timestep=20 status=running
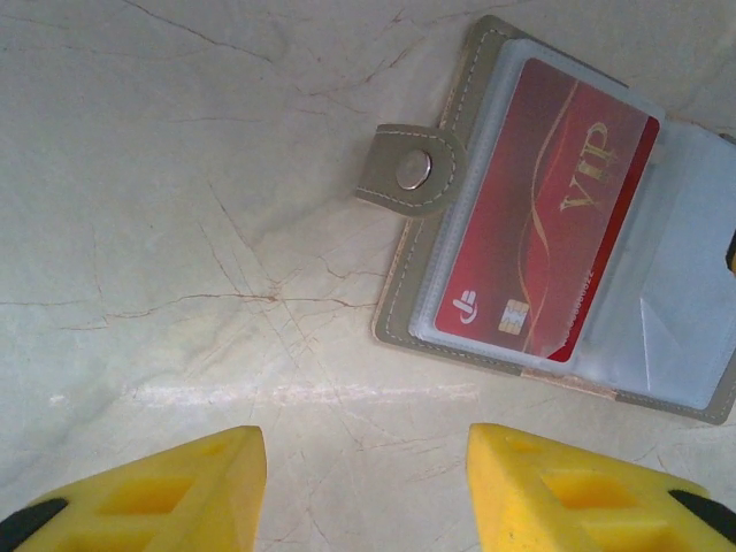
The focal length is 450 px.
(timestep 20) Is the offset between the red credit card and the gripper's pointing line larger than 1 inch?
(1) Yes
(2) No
1
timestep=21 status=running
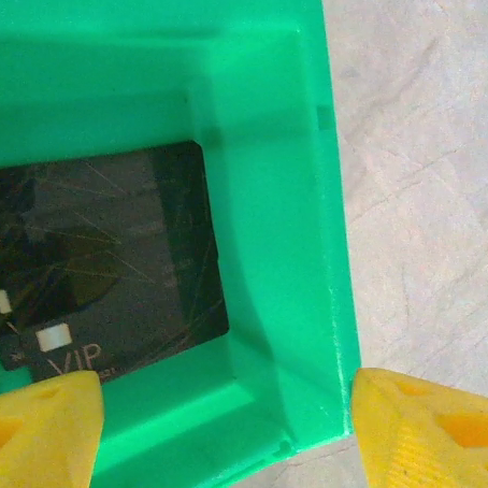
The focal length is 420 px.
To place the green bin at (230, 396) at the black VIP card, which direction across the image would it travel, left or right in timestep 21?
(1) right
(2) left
2
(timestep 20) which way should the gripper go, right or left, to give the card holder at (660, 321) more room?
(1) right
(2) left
2
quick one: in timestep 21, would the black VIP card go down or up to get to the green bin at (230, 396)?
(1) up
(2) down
2
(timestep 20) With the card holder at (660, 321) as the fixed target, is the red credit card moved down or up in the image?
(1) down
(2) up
1
